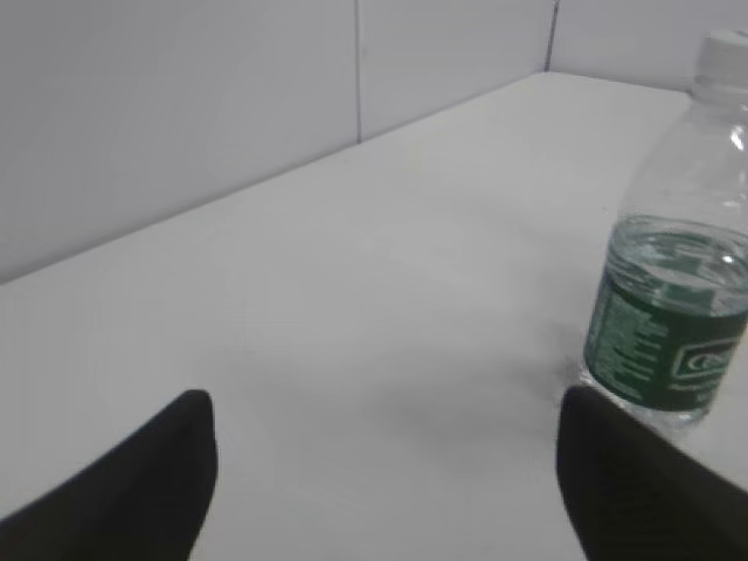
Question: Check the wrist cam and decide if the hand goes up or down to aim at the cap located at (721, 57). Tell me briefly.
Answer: Needs to go up.

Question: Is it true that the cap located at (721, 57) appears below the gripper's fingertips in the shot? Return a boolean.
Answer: False.

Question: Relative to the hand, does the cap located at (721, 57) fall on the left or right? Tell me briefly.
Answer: Right, as far as I can tell.

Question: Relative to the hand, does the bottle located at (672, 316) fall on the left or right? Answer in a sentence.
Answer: I'd say right.

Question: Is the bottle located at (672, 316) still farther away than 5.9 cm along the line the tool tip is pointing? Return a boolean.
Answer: True

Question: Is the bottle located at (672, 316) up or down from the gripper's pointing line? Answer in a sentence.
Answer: Go down.

